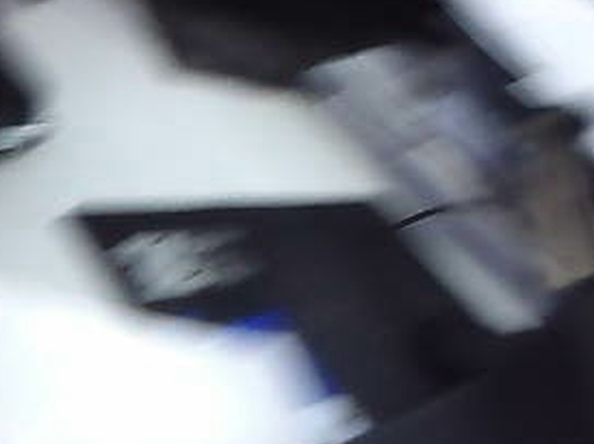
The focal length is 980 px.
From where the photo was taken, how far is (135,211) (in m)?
0.460

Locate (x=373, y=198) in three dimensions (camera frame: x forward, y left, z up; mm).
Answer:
(600, -47, 15)

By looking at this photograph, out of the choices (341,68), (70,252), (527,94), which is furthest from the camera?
(341,68)

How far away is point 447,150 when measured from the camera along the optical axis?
63.1 centimetres

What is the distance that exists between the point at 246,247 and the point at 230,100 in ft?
0.467

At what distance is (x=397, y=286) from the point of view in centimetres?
53.5

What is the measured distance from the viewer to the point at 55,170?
453 mm

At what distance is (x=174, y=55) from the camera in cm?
59.4

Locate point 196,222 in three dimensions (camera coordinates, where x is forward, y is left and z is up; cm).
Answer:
(48.0, 4.9, 0.0)

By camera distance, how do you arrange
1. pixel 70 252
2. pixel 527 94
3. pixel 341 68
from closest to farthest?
pixel 70 252 → pixel 527 94 → pixel 341 68

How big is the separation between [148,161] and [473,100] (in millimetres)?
253

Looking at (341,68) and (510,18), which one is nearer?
(510,18)

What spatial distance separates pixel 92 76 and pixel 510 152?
25.8 cm

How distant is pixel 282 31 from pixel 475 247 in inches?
8.17

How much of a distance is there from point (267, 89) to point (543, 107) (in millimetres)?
174

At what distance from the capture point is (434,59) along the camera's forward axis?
733 millimetres

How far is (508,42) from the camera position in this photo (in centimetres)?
58.9

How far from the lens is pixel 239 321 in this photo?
44.0cm

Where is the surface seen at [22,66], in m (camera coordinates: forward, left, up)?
(0.417, 0.117, 0.066)

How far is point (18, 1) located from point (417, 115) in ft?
0.878

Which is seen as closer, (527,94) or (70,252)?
(70,252)

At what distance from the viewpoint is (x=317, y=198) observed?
56.3cm
